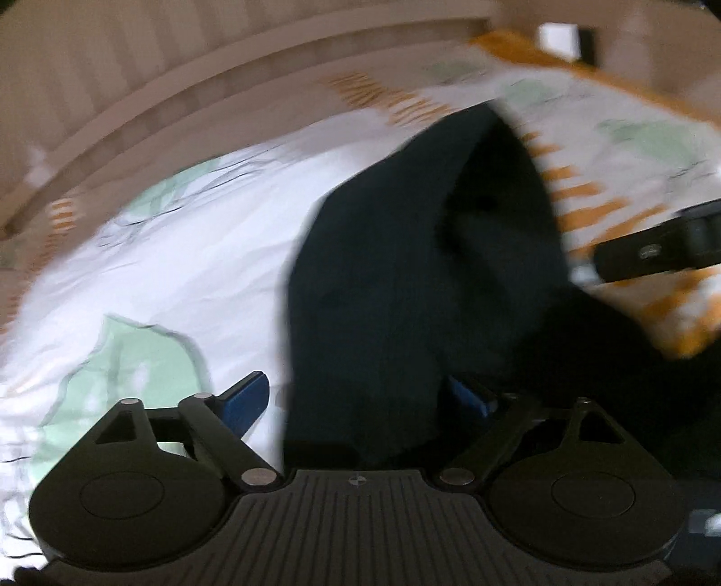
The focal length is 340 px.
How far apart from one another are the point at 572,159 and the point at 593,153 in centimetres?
3.5

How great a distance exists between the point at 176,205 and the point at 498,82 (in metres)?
0.576

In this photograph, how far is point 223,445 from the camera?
7.1cm

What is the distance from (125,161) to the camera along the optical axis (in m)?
0.661

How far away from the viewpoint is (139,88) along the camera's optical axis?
591 mm

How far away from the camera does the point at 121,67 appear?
1.770ft

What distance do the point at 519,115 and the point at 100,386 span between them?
0.545 metres

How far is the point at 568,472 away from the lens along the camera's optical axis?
0.177 ft

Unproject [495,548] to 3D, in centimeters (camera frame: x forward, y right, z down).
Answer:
(4.0, 2.2, 4.0)

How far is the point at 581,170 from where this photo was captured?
0.785 feet

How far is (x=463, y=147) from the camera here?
0.173 m

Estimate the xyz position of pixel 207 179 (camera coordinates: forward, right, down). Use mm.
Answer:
(420, -213, -176)

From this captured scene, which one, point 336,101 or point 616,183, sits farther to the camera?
point 336,101

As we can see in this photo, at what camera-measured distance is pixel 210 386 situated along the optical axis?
183 mm

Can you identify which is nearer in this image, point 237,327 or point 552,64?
point 237,327

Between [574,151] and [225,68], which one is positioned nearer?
[574,151]

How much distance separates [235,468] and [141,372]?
200mm

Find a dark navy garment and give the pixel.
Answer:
(419, 253)
